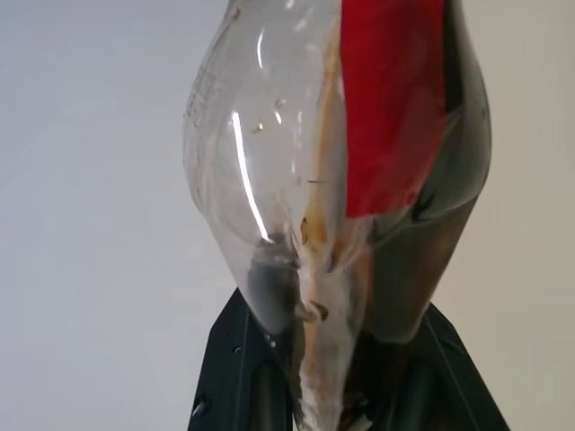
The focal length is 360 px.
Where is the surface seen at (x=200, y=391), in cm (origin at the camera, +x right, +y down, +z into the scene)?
(-1.4, 2.9, 5.8)

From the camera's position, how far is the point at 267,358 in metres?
0.063

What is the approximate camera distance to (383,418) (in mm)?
66

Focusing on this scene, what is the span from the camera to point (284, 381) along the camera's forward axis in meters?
0.064

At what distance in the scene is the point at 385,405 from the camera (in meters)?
0.067

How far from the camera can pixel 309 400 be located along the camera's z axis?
66mm

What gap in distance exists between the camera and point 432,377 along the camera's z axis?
6.4 centimetres

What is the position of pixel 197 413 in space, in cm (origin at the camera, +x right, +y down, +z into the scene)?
(-1.4, 3.1, 5.6)

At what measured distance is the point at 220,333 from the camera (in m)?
0.068

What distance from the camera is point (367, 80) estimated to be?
7.7 cm

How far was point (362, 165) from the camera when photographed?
0.235ft
